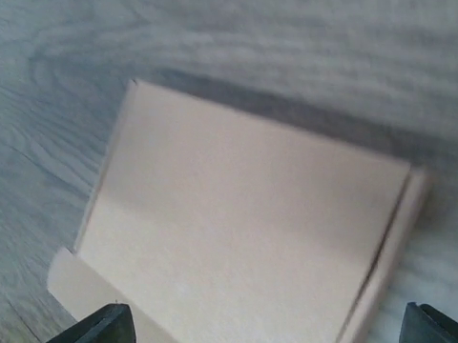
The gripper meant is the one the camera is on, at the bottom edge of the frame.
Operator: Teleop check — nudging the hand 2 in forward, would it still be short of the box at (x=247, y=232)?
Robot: yes
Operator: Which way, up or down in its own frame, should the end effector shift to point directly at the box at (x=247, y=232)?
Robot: down
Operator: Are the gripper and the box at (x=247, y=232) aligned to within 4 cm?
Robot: yes
